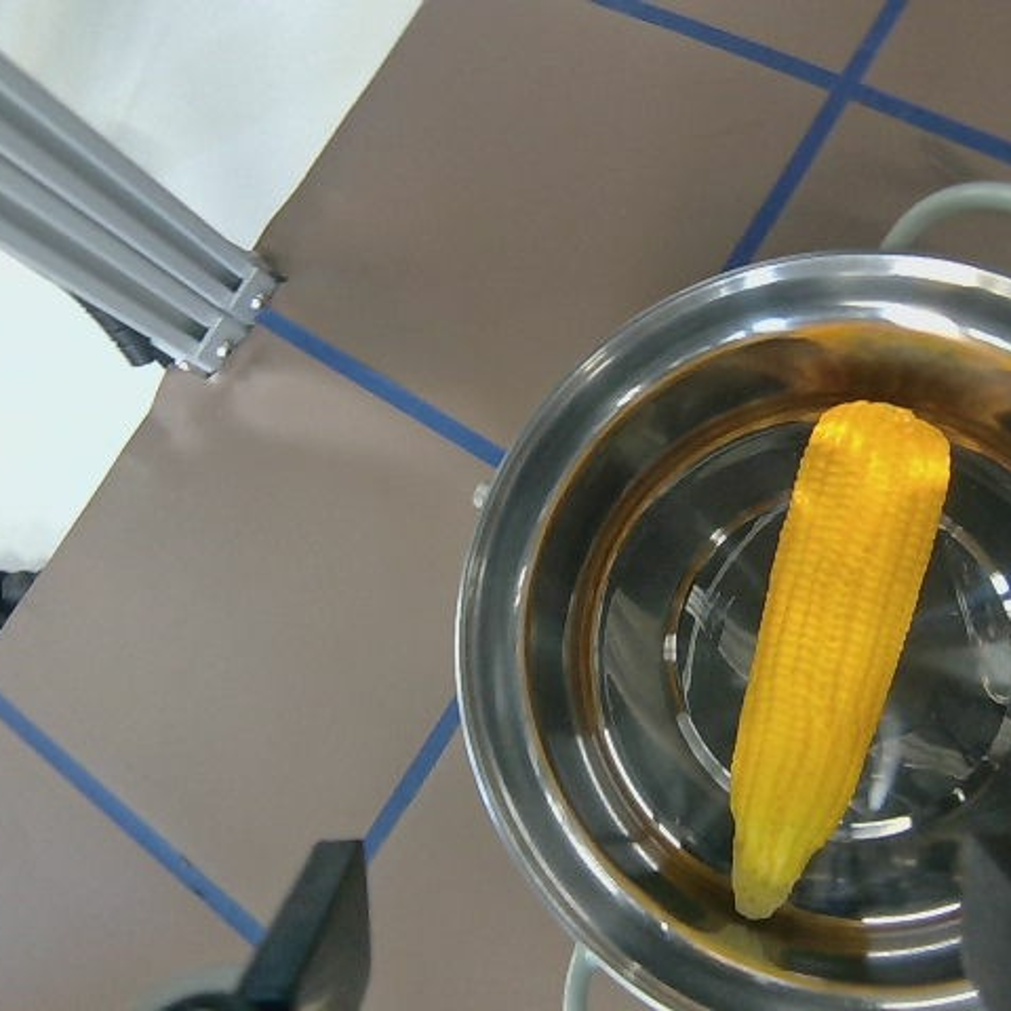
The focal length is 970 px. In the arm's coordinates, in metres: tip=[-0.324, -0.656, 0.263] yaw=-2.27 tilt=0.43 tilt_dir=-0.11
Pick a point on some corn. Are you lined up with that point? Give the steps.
Corn: pixel (858, 531)
Spot straight below the gripper: (750, 803)
Error right in the picture: about 0.042 m
Error up in the picture: about 0.087 m
Picture right, in the arm's axes = (cos(yaw), sin(yaw)) = (cos(-2.27), sin(-2.27)) = (-0.644, -0.765)
Picture up, in the arm's axes = (-sin(yaw), cos(yaw)) = (0.765, -0.644)
Move = error right * picture right + error up * picture up = 0.042 * (-0.644, -0.765) + 0.087 * (0.765, -0.644) = (0.040, -0.088) m
New position = tip + move = (-0.324, -0.656) + (0.040, -0.088) = (-0.284, -0.744) m
Distance to move = sqrt(0.040^2 + (-0.088)^2) = 0.097 m
Lined up (within 0.02 m)? 0.097 >= 0.02, so no
